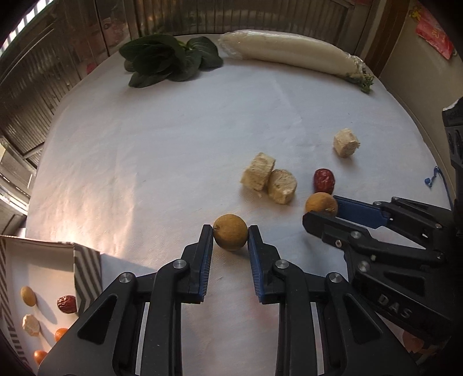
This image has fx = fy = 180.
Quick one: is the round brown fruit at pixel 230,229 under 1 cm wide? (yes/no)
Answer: no
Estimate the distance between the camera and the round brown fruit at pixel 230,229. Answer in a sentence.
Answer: The depth of the round brown fruit at pixel 230,229 is 11.1 cm.
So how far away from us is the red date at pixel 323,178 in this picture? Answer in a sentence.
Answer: From the lens, the red date at pixel 323,178 is about 14.5 cm away.
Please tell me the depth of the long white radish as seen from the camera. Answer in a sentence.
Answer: The distance from the camera to the long white radish comes out to 22.8 cm.
